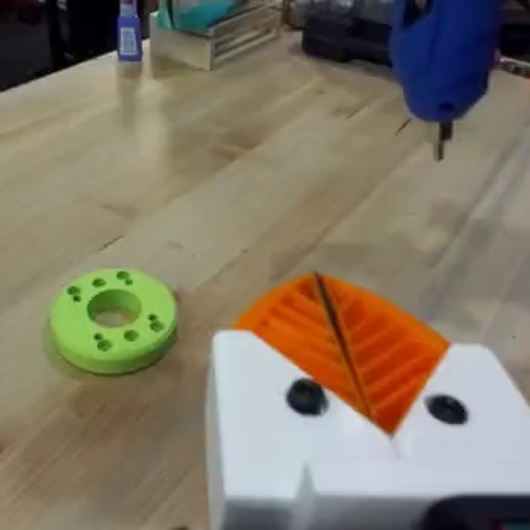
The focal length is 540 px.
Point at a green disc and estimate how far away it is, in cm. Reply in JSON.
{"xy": [114, 315], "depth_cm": 39.6}
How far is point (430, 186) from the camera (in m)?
0.552
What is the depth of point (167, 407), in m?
0.343
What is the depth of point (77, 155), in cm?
57.2
